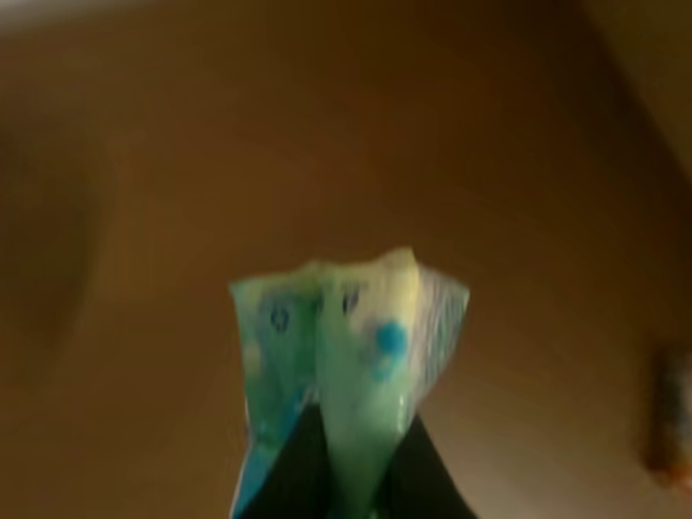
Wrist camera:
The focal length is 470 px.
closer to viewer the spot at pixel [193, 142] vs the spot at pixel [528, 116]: The spot at pixel [193, 142]
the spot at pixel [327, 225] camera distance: 9.6 inches
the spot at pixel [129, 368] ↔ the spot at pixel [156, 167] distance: 3.7 inches
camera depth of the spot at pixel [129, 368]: 7.9 inches
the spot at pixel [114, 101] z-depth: 8.8 inches
